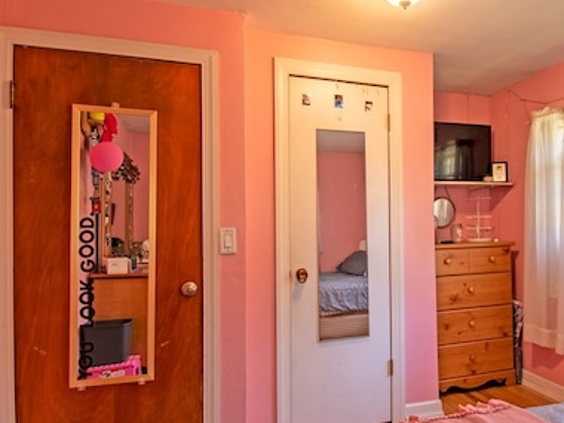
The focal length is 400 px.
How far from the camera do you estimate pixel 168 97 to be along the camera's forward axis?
2.13 m

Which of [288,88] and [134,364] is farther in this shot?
[288,88]

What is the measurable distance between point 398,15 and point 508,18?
0.61 m

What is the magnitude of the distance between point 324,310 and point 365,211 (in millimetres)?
660

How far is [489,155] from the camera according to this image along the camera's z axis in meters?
3.19

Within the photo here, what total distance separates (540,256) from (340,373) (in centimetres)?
165

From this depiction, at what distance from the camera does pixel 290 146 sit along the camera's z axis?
7.90 ft

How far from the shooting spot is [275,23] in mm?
2318

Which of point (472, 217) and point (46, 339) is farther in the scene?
point (472, 217)

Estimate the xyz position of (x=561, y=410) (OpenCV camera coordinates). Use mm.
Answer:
(814, 580, 1035)

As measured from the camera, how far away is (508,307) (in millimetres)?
2824

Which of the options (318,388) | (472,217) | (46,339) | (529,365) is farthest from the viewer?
(472,217)

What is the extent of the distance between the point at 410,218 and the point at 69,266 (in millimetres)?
1873

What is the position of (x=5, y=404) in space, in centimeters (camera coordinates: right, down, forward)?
(-118, 85, 196)

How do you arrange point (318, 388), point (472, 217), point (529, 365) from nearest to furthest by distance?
point (318, 388), point (529, 365), point (472, 217)

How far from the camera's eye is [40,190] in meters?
2.03

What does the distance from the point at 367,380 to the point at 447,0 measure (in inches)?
85.5

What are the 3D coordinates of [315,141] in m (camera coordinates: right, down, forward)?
(0.22, -0.42, 2.44)

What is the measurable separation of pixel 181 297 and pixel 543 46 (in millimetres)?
2620

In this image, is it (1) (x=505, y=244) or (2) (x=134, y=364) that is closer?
(2) (x=134, y=364)

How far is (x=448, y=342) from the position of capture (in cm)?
272

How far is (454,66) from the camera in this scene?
2.75m

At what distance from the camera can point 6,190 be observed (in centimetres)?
199
